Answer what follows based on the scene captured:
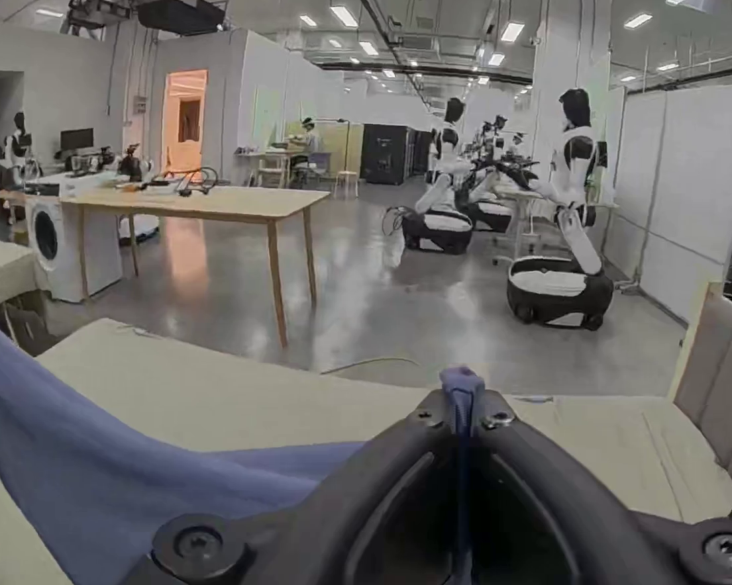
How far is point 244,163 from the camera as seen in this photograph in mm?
6855

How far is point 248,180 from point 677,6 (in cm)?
927.6

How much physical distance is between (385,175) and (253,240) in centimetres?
441.8

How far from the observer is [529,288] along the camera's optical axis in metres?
2.288

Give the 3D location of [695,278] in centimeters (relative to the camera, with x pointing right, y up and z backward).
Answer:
(232.5, 1.7, -197.3)

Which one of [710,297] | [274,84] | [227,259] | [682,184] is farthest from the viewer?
[274,84]

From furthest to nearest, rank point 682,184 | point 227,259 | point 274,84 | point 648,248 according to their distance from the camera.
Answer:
point 274,84 > point 227,259 > point 648,248 > point 682,184

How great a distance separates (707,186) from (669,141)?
0.663 m

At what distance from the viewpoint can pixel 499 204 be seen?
15.455ft

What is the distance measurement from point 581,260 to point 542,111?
3.724 metres

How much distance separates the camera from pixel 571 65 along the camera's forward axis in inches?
166.97

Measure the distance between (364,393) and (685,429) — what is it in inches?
37.66

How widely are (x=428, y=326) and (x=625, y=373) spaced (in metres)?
1.286

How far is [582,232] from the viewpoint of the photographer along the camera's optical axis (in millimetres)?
2107

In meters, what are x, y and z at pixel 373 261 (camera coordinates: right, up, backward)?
(0.075, 0.297, -3.677)

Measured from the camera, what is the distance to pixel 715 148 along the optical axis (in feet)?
5.317

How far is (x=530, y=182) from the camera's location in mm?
1995

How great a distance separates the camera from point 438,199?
3.782 metres

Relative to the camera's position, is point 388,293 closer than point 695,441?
No

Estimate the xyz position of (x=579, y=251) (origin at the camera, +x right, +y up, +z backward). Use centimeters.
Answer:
(137.9, 24.1, -215.3)

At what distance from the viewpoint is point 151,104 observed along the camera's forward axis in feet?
21.979

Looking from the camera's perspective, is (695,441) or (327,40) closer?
(695,441)

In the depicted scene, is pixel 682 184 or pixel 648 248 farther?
pixel 648 248
